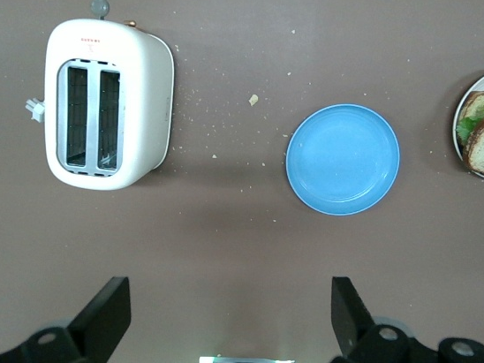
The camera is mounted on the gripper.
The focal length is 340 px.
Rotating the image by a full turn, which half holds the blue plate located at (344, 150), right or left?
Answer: right
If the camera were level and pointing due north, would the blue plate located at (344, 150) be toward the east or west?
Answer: east
